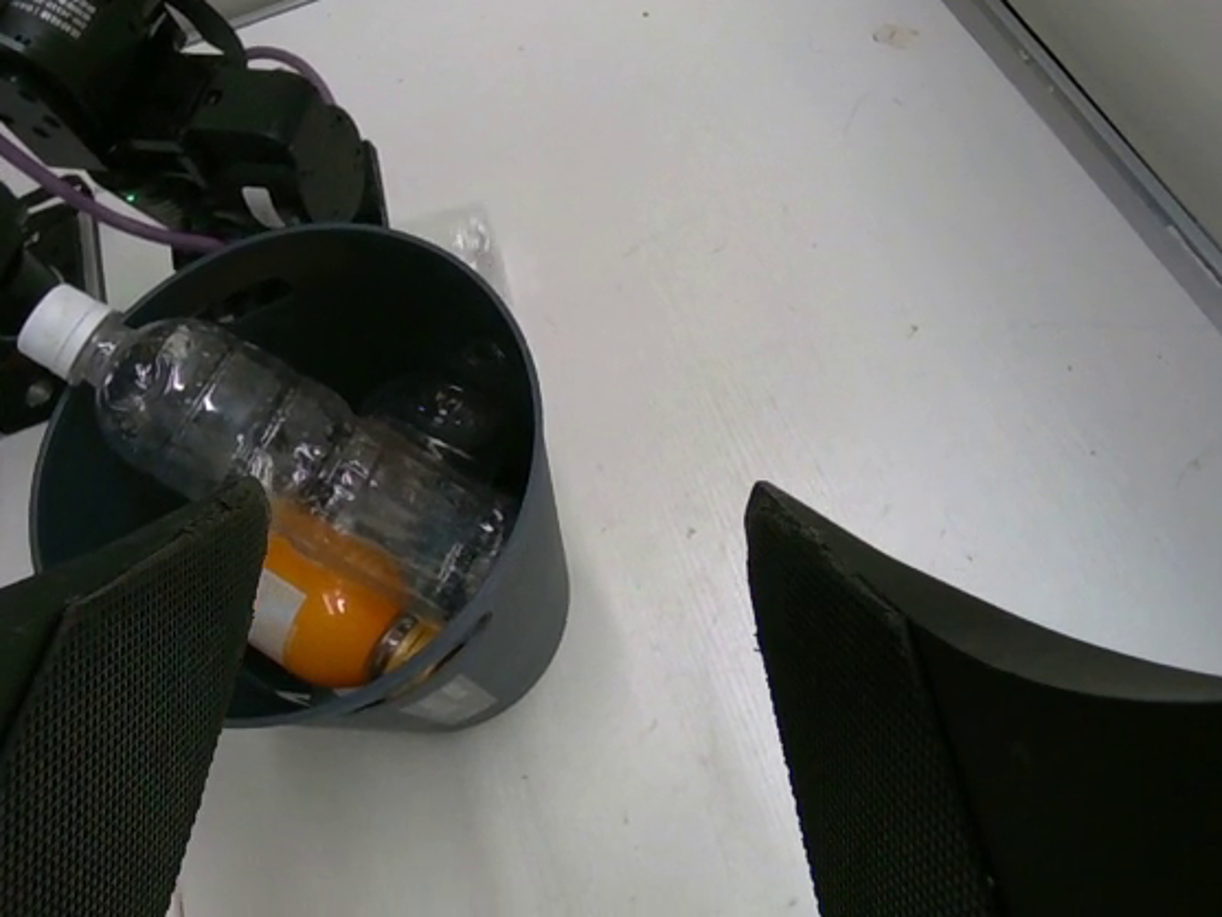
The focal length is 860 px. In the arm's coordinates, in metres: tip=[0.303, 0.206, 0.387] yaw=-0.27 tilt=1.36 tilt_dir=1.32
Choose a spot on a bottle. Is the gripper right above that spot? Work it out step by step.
Bottle: pixel (391, 536)
Spot straight below the gripper: (607, 739)
Error right in the picture ≈ -0.073 m
Error up in the picture ≈ 0.054 m
Picture right, in the arm's axes = (cos(yaw), sin(yaw)) = (cos(-0.27), sin(-0.27)) = (0.964, -0.267)
Picture up, in the arm's axes = (-sin(yaw), cos(yaw)) = (0.267, 0.964)
Move = error right × picture right + error up × picture up = -0.073 × (0.964, -0.267) + 0.054 × (0.267, 0.964) = (-0.056, 0.072) m
New position = tip + move = (0.303, 0.206) + (-0.056, 0.072) = (0.247, 0.278) m
Length of the move = √((-0.056)² + 0.072²) = 0.091 m
Lined up (within 0.02 m)? 0.091 ≥ 0.02, so no
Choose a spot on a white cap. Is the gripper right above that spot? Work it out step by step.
White cap: pixel (64, 321)
Spot straight below the gripper: (607, 739)
Error right in the picture ≈ -0.187 m
Error up in the picture ≈ 0.120 m
Picture right, in the arm's axes = (cos(yaw), sin(yaw)) = (cos(-0.27), sin(-0.27)) = (0.964, -0.267)
Picture up, in the arm's axes = (-sin(yaw), cos(yaw)) = (0.267, 0.964)
Move = error right × picture right + error up × picture up = -0.187 × (0.964, -0.267) + 0.120 × (0.267, 0.964) = (-0.148, 0.166) m
New position = tip + move = (0.303, 0.206) + (-0.148, 0.166) = (0.155, 0.372) m
Length of the move = √((-0.148)² + 0.166²) = 0.222 m
Lined up (within 0.02 m)? 0.222 ≥ 0.02, so no
